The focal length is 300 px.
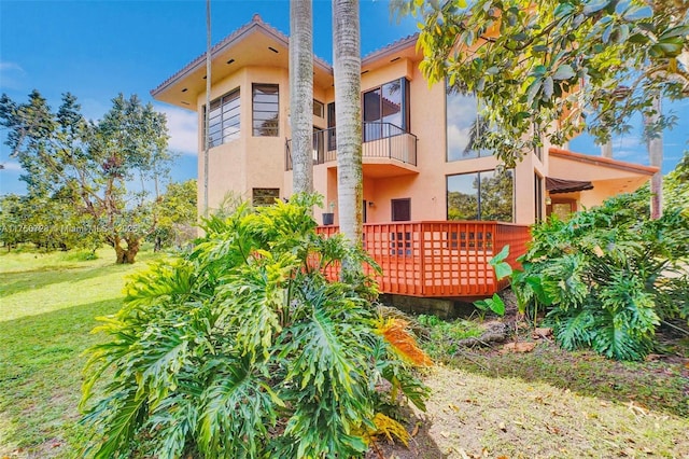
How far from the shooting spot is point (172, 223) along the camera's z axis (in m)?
14.4

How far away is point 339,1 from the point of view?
3.89m

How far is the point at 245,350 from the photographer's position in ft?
5.58

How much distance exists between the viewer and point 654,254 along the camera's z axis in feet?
13.6

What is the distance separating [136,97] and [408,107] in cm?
1303

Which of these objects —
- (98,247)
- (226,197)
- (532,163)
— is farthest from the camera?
(98,247)

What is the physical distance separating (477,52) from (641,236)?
3.43 metres

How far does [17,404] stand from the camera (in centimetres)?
311

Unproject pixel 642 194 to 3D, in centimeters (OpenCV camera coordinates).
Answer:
(444, -52, 454)

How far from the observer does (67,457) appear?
224 centimetres

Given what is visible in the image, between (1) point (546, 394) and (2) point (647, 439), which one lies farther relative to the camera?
(1) point (546, 394)

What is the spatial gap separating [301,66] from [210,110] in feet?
28.7

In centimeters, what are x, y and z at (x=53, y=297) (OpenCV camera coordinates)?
(-765, 180, 799)

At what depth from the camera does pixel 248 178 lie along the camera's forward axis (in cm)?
1071

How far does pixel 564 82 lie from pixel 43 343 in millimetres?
7551

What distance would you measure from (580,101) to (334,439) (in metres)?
5.84

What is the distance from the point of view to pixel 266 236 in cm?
227

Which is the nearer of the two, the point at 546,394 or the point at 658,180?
the point at 546,394

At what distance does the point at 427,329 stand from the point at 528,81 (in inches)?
145

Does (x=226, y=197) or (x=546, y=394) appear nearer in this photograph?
(x=546, y=394)

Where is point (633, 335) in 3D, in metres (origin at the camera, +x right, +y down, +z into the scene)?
(3.60, 1.32, 3.79)

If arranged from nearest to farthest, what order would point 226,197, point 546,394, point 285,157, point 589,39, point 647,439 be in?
1. point 589,39
2. point 647,439
3. point 546,394
4. point 226,197
5. point 285,157

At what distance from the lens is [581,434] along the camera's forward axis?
8.13 feet
